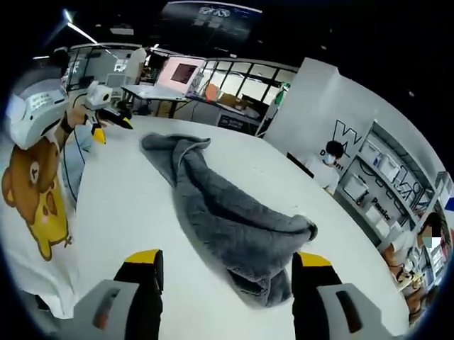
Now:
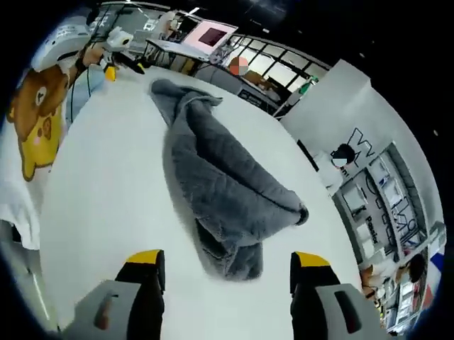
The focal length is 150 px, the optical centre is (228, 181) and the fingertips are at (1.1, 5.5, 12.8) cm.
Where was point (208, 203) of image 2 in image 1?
[235, 254]
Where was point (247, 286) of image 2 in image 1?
[282, 307]
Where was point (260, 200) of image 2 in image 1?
[274, 235]
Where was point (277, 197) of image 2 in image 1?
[287, 228]
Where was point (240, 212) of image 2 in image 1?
[261, 252]
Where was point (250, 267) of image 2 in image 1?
[282, 291]
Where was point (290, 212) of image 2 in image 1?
[301, 233]
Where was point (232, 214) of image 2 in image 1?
[255, 256]
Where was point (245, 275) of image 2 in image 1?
[280, 299]
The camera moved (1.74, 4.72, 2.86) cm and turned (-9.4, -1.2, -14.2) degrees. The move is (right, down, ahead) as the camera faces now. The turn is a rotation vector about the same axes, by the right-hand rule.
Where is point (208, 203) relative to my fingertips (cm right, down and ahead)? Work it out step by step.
Match in image 1: (235, 254)
Lens distortion: too large to triangulate
Estimated depth ≈ 19.3 cm
Right of the camera = (x − centre x) × depth / focal length = (208 − 228) × 19.3 / 150 = -2.6 cm
Down from the camera = (y − centre y) × depth / focal length = (203 − 181) × 19.3 / 150 = 2.8 cm
Offset = (right, down, depth) − fingertips = (-2.6, 2.8, 19.3) − (1.1, 5.5, 12.8) = (-3.7, -2.7, 6.5) cm
Would the fingertips close on that exact spot? no
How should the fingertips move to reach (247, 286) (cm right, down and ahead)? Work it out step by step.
Match in image 1: (282, 307)
Lens distortion: too large to triangulate
Estimated depth ≈ 18.8 cm
Right of the camera ≈ 2.9 cm
Down from the camera ≈ 16.2 cm
Offset = (right, down, depth) − fingertips = (2.9, 16.2, 18.8) − (1.1, 5.5, 12.8) = (1.8, 10.7, 6.0) cm
Would the fingertips close on that exact spot? no
